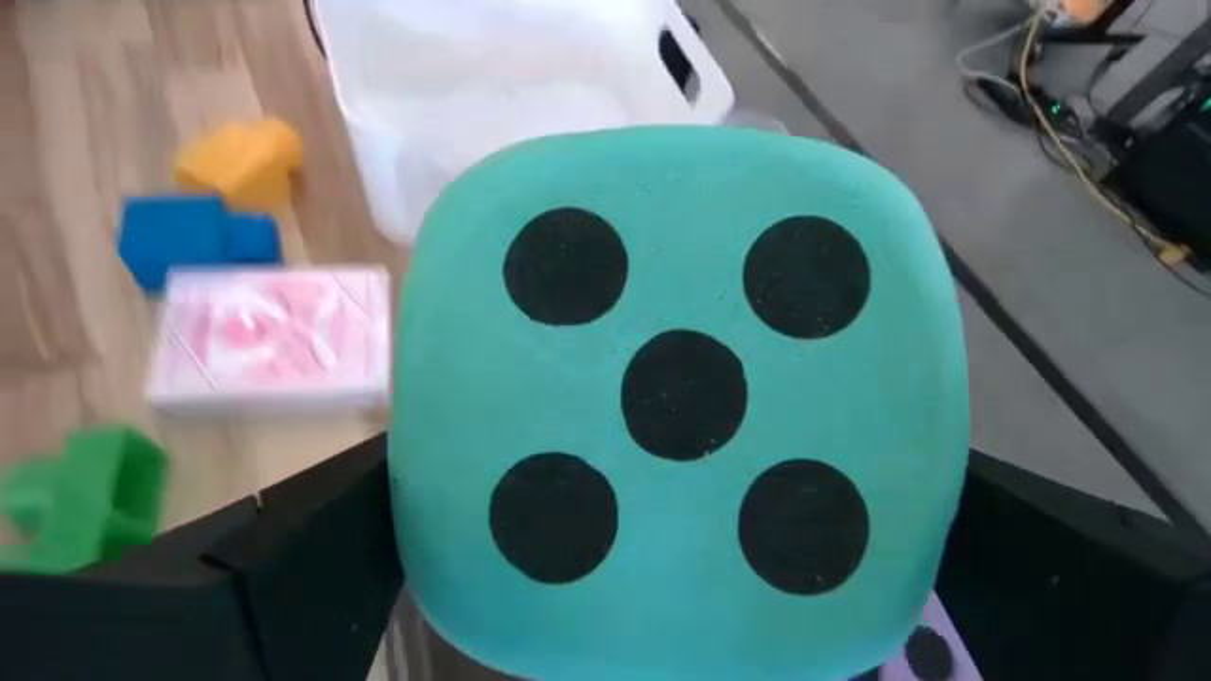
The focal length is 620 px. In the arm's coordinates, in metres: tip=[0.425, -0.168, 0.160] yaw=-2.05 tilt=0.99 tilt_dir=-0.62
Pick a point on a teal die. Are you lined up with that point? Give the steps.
Teal die: at (676, 401)
Spot straight below the gripper: (666, 447)
Error right in the image ≈ -0.009 m
Error up in the image ≈ -0.009 m, ignoring height (the point only appears above the landing spot because of the viewpoint)
Image right, in the arm's axes = (cos(yaw), sin(yaw)) = (cos(-2.05), sin(-2.05)) = (-0.461, -0.887)
Image up, in the arm's axes = (-sin(yaw), cos(yaw)) = (0.887, -0.461)
Move = error right × image right + error up × image up = -0.009 × (-0.461, -0.887) + (-0.009) × (0.887, -0.461) = (-0.004, 0.012) m
Goal = tip + move = (0.425, -0.168) + (-0.004, 0.012) = (0.421, -0.156) m
Length of the move = √((-0.004)² + 0.012²) = 0.013 m
Lined up (within 0.02 m)? 0.013 < 0.02, so yes
